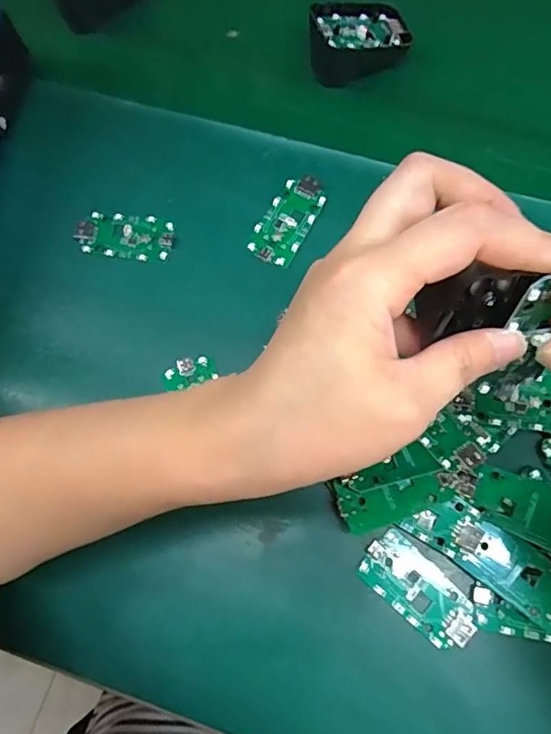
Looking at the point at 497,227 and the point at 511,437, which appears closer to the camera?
the point at 497,227

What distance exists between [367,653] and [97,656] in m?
0.141

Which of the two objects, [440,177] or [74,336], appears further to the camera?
[74,336]

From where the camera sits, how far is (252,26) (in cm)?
131.9

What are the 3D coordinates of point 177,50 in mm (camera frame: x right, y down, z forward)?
(-227, -737, 1248)

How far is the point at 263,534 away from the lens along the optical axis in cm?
29.5

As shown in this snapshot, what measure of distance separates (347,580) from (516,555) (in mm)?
89

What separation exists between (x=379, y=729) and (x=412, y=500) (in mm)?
112

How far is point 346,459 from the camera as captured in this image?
0.548 ft

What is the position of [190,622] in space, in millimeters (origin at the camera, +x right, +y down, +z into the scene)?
(-45, 138, 290)

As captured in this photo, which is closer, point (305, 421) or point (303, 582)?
point (305, 421)

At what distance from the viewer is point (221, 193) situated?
35.8 centimetres

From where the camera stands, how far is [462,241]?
153 mm

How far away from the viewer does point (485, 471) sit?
289 mm

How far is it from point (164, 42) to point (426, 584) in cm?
131.4

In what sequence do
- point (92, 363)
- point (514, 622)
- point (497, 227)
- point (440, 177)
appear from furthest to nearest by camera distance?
point (92, 363), point (514, 622), point (440, 177), point (497, 227)

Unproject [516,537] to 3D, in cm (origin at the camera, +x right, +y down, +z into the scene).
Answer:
(12.6, 8.9, 27.7)

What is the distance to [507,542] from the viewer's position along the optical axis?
27.8cm

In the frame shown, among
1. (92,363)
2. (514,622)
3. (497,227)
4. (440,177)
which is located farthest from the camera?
(92,363)

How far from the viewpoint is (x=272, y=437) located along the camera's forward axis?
0.166 meters

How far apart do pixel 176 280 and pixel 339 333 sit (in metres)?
0.211

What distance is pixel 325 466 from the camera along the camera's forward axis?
16.7cm

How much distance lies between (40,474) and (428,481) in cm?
18.6
